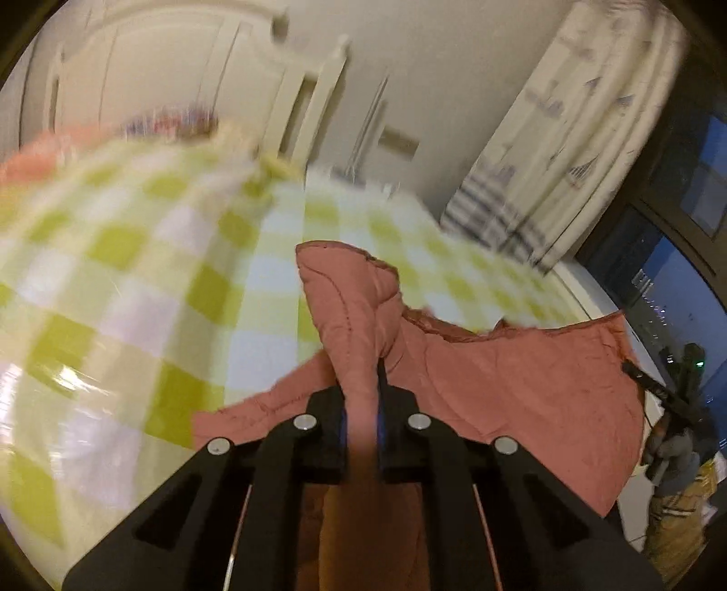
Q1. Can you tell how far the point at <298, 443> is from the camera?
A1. roughly 70 mm

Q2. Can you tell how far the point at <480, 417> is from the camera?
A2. roughly 195 mm

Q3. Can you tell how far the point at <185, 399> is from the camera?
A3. roughly 166 mm

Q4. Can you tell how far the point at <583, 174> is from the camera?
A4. roughly 630 mm

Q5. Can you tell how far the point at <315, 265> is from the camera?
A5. roughly 146 mm

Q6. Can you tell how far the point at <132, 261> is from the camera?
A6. roughly 182 mm

